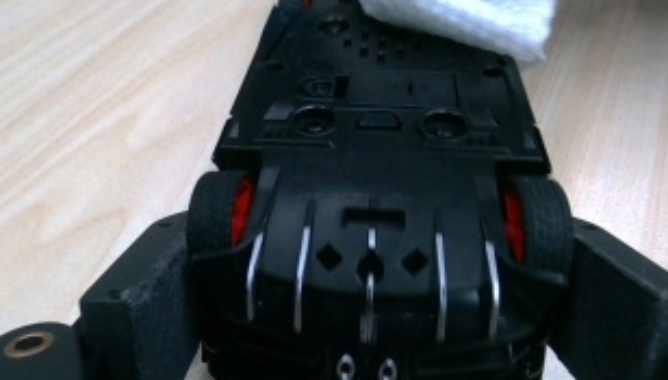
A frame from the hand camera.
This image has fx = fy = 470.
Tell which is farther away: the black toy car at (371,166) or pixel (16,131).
Pixel (16,131) is the farther one.

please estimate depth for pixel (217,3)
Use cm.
I'd say 18.7 cm.

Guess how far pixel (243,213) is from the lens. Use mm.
Around 78 mm.

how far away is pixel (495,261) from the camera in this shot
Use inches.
The camera is 2.7 in from pixel (495,261).

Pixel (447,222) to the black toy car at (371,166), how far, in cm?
Close to 1.6 cm.

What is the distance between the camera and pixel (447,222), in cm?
I'd say 7.3 cm.

